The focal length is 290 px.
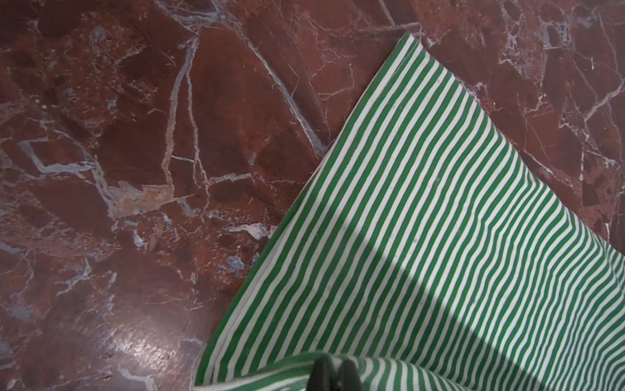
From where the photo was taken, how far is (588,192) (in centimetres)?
26.8

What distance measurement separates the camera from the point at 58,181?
0.570ft

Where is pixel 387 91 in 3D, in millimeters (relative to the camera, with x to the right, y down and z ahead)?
(58, -73, 219)

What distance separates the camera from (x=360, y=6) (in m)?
0.22

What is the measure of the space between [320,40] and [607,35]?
323 millimetres

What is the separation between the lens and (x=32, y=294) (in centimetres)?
16.7

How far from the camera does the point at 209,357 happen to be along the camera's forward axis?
7.11 inches

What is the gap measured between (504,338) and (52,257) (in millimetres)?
324

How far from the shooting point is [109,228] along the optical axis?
0.581 ft

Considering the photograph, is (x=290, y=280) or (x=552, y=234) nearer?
(x=290, y=280)

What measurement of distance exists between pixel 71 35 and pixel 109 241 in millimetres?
110

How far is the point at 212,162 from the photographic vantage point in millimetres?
192

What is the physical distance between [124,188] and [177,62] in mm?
79

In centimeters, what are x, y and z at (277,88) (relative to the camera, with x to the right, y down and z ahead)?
(-2.3, -6.8, 20.4)

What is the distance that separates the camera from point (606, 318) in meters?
0.26

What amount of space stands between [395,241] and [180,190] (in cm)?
14.9

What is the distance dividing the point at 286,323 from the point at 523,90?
0.924ft

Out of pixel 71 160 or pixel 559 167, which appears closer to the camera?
pixel 71 160

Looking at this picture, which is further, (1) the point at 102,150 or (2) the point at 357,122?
(2) the point at 357,122

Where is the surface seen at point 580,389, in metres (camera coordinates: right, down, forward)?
(0.264, 0.177, 0.245)

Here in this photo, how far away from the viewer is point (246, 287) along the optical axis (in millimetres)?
189
